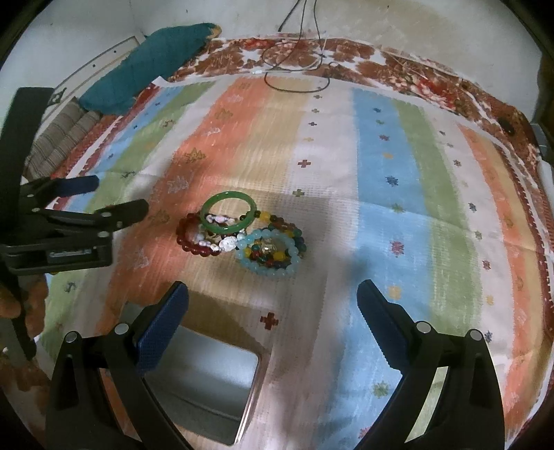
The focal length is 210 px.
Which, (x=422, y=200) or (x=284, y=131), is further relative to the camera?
(x=284, y=131)

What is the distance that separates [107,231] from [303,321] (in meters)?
0.193

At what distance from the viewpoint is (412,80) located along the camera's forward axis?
47.8 centimetres

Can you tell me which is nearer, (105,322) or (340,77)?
(105,322)

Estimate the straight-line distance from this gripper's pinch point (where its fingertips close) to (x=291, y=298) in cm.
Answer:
10.2

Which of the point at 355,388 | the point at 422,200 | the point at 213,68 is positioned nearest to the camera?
the point at 355,388

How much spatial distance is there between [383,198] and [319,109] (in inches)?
9.62

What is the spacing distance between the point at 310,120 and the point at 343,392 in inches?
16.96

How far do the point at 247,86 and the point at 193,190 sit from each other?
1.164 feet

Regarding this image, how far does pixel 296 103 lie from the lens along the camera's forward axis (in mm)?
408

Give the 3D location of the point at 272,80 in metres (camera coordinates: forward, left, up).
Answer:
(0.472, 0.010, 0.389)

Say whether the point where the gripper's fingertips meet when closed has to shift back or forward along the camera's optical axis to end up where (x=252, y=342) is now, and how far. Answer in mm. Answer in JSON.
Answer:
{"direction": "forward", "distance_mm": 71}

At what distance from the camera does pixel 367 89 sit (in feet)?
1.485

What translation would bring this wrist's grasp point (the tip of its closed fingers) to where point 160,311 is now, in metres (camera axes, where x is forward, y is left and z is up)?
(-0.050, 0.052, -0.001)

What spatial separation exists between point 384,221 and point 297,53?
2.207 feet

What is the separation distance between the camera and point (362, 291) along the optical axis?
4.18 inches

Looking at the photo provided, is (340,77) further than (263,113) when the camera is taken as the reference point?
Yes

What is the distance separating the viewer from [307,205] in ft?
0.912

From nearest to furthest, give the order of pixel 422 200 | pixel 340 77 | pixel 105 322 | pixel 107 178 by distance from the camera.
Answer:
pixel 105 322
pixel 422 200
pixel 107 178
pixel 340 77

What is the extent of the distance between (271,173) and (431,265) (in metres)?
0.263

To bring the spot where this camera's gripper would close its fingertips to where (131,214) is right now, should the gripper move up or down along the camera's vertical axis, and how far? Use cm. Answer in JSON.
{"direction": "up", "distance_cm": 4.6}

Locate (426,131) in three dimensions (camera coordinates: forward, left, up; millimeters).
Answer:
(366, -349, 220)

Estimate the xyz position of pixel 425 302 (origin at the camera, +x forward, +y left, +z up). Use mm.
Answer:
(201, -183, -93)

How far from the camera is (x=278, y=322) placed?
0.209 meters

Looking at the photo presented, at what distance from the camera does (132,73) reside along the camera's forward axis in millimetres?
486

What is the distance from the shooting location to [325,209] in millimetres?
272

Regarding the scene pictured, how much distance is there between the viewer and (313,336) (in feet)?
0.644
